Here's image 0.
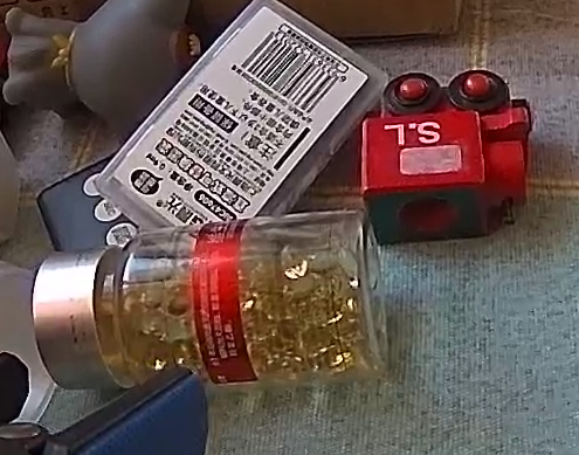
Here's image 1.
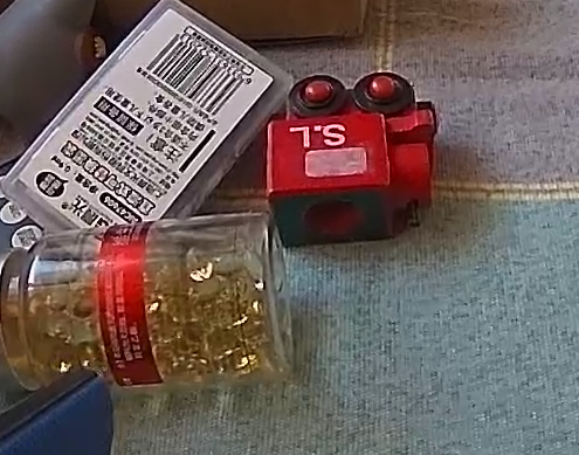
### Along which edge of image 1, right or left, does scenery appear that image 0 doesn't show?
right

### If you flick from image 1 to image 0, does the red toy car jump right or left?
right

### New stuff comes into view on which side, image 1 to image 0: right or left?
left

